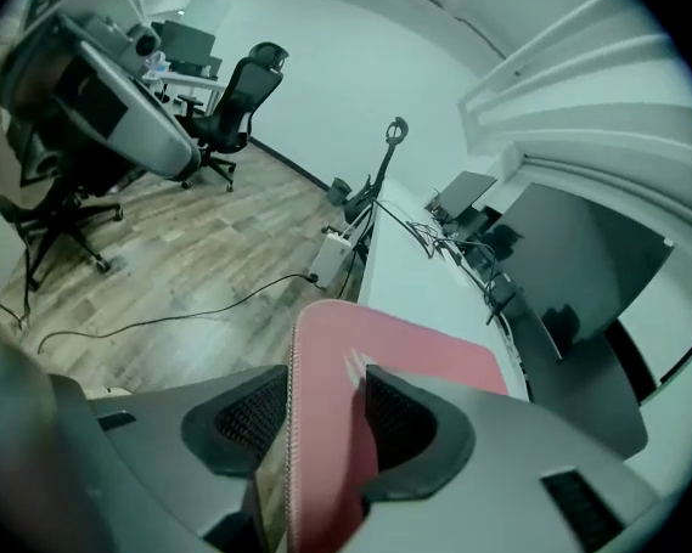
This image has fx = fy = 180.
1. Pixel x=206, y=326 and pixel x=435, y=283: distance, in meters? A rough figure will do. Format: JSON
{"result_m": 0.89}
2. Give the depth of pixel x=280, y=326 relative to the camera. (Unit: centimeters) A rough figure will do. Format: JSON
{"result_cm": 91}
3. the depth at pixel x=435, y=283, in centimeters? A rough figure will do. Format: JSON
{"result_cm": 33}
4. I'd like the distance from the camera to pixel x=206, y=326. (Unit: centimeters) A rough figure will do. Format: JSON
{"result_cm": 68}
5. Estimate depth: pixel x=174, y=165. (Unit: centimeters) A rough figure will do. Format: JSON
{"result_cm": 6}
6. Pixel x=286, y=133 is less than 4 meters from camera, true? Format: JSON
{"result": true}
